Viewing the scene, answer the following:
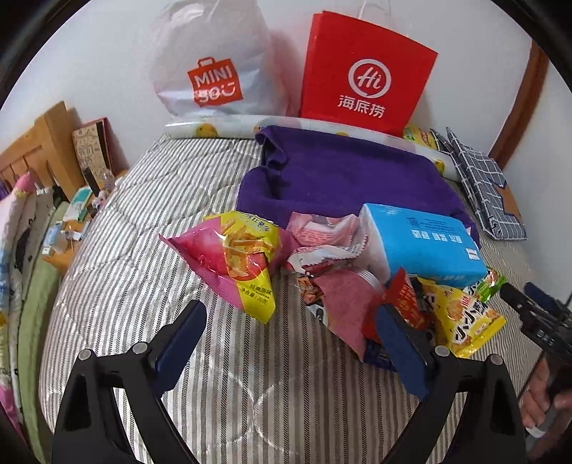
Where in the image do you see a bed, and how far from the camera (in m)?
(150,186), 0.267 m

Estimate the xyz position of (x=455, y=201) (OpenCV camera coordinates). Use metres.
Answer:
(0.286, -0.072, 0.298)

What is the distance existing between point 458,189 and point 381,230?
0.417 meters

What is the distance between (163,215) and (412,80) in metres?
0.488

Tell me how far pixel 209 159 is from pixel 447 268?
1.164 ft

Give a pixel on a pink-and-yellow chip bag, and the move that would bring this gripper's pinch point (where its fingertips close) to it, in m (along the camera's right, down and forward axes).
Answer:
(240,264), offset (-0.038, -0.019, 0.030)

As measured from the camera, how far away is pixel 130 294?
170 mm

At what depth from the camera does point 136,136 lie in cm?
48.4

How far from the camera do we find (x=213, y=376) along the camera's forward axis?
5.60 inches

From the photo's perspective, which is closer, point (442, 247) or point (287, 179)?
point (442, 247)

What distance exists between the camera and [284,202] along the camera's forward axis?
219 millimetres

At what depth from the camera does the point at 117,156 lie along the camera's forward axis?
522 mm

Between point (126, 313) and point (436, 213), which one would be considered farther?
point (436, 213)

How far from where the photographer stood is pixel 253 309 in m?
0.157

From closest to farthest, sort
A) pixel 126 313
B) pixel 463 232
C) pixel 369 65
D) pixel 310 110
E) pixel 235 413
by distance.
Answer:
pixel 235 413
pixel 126 313
pixel 463 232
pixel 369 65
pixel 310 110

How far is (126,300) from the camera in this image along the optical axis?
0.165 meters

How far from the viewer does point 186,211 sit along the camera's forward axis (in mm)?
247

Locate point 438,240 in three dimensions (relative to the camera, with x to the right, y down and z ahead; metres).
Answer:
(0.150, -0.002, 0.187)

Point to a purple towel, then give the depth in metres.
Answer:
[343,178], 0.323 metres

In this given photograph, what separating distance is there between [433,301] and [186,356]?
173 millimetres
